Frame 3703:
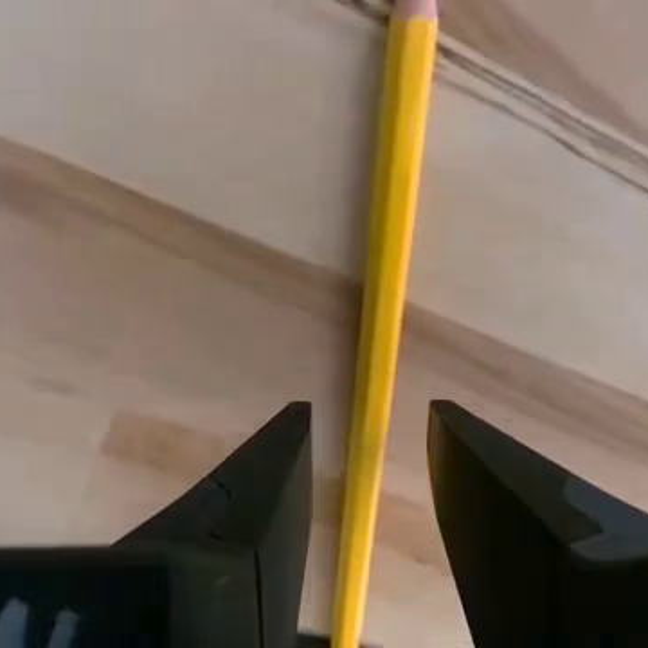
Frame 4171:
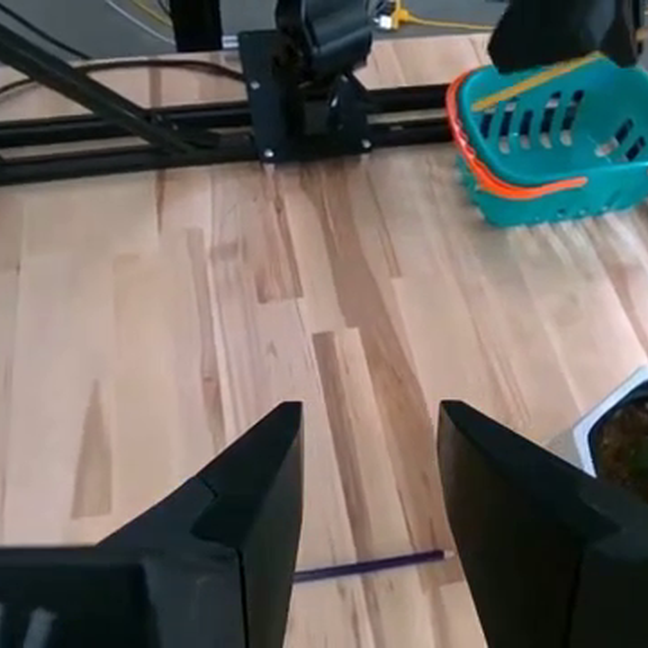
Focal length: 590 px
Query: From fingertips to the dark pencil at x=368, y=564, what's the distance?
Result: 0.379 metres.
